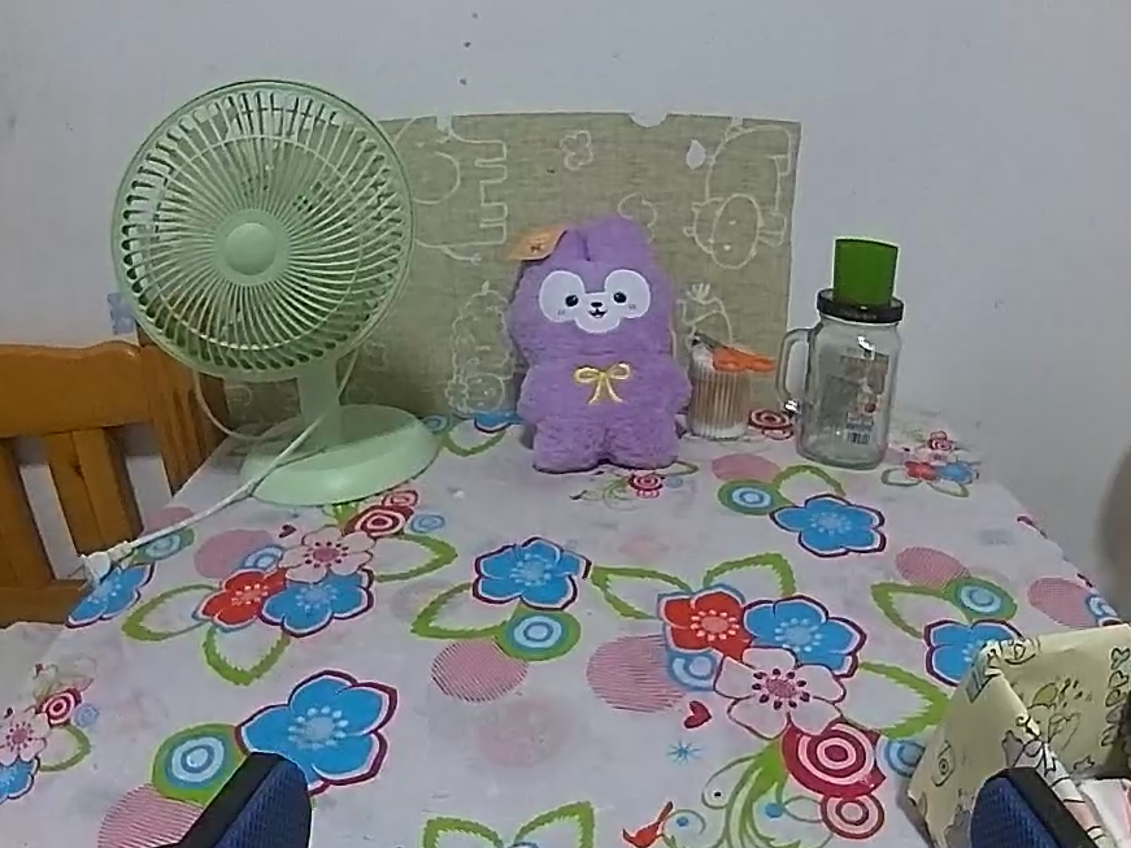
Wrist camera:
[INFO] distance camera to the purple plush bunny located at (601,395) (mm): 618
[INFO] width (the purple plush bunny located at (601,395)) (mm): 119
